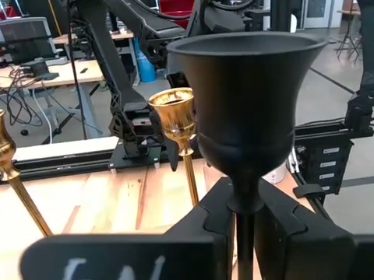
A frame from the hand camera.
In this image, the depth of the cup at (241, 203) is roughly 79 millimetres.
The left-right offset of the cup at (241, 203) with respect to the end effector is 3 millimetres left.
